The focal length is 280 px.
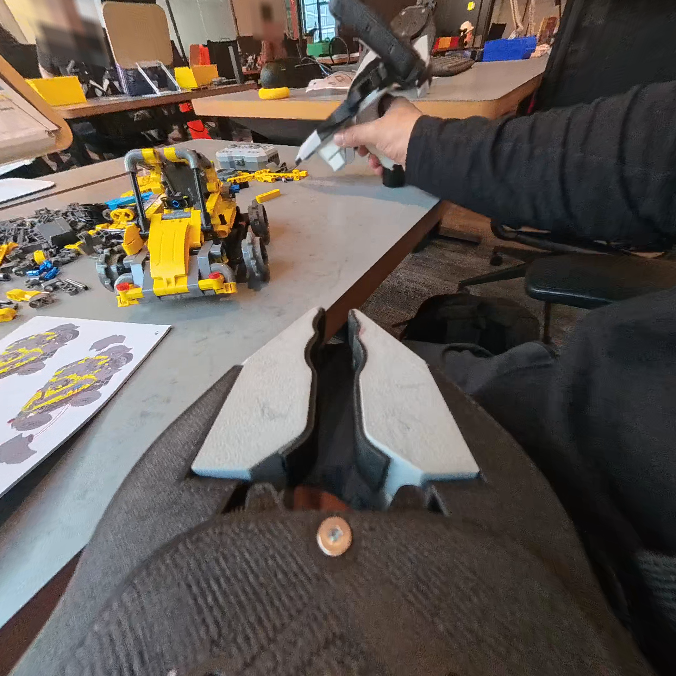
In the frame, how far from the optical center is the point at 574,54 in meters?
0.647

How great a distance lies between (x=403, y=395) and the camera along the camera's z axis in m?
0.084

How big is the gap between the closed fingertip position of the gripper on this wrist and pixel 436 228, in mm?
1747

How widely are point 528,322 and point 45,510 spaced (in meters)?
0.665

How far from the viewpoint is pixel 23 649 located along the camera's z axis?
105 mm

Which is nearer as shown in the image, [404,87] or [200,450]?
[200,450]

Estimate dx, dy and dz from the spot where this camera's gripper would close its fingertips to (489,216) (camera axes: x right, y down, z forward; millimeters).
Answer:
(168, -120, 162)

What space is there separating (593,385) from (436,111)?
0.515 metres

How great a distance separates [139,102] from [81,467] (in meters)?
2.064

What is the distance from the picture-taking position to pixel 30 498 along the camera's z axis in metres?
0.133

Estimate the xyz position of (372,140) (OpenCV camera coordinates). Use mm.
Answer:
(44, -251, 361)

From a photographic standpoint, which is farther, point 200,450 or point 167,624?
point 200,450

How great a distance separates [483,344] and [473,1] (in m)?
6.886

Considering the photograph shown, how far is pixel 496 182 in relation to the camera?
28.2 cm

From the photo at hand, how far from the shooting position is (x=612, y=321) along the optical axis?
167 millimetres

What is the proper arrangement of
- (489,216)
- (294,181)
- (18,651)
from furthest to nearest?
(294,181), (489,216), (18,651)

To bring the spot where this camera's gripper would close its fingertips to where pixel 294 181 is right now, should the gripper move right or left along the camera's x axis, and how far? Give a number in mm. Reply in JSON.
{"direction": "left", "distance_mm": 71}

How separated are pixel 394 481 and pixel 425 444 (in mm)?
12

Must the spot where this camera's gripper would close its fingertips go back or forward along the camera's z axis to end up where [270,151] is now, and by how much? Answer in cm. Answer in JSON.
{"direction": "forward", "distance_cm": 33.5}

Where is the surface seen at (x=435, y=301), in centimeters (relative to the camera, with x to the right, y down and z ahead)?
(21.6, -8.0, 62.7)

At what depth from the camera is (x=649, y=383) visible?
129 mm

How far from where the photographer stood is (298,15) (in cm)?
465.1

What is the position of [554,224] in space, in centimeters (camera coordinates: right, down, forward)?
(21.1, -11.1, 27.6)

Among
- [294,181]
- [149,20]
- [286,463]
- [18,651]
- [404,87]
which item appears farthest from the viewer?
[149,20]

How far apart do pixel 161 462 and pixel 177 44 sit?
282.66 inches

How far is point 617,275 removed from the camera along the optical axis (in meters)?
0.292

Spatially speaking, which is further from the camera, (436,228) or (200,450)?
(436,228)
